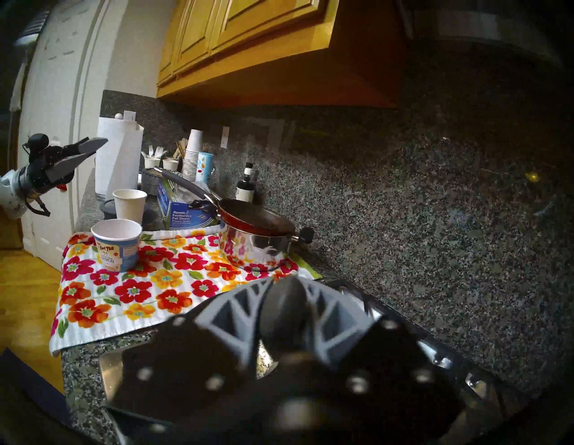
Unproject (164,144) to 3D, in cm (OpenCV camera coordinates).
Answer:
(-74.2, -47.9, 129.3)

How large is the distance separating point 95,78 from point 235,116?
35.12 inches

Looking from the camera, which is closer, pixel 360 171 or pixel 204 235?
pixel 360 171

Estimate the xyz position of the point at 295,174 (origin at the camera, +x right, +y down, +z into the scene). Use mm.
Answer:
(43, -160, 743)

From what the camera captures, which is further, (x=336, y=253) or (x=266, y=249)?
(x=336, y=253)

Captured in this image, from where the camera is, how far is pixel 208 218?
66.6cm

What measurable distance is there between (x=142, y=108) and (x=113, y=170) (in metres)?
0.730

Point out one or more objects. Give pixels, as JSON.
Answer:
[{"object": "spoon", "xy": [286, 301]}]

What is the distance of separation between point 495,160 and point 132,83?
1.624 meters

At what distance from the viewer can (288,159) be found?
76.8cm

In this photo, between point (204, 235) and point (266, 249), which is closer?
point (266, 249)

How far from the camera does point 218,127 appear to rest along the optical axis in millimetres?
1170

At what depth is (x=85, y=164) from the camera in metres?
1.147

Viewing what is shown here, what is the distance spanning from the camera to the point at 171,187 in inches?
29.43

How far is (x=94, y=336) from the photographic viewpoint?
254 millimetres

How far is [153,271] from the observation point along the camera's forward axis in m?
0.436

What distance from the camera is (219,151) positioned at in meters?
1.168

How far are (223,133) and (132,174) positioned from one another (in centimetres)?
54.5
